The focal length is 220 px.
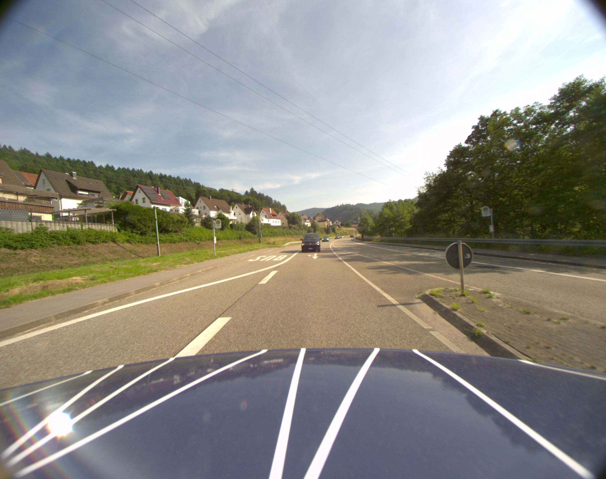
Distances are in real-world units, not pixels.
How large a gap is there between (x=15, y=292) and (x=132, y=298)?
10.2ft

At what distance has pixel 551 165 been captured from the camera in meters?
15.4

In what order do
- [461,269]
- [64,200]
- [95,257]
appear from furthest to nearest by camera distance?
[64,200]
[95,257]
[461,269]

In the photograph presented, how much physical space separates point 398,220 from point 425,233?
17.6 meters

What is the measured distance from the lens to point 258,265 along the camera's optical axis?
13.4 metres

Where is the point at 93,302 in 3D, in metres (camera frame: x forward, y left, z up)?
(5.92, 5.68, -1.71)

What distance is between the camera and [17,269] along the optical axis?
61.8 ft

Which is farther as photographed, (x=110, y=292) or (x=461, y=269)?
(x=110, y=292)

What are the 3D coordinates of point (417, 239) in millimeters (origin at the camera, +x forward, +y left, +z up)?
(27689, -14549, 52)

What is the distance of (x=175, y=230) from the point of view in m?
44.6

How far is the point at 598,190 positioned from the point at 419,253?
379 inches

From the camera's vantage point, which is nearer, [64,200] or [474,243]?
[474,243]

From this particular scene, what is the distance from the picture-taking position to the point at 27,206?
2943cm

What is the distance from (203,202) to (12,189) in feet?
163

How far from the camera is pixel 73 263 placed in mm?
23105

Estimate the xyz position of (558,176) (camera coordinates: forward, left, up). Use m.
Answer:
(12.74, -14.97, 3.72)

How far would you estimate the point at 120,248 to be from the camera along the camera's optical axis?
3023 centimetres

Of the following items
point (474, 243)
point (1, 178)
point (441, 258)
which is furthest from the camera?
point (1, 178)

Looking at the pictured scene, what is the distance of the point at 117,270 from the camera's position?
10018 mm

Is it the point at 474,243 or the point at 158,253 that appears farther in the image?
the point at 158,253

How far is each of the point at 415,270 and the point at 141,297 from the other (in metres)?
10.4

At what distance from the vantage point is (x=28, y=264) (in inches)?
788

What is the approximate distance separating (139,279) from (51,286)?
2692mm
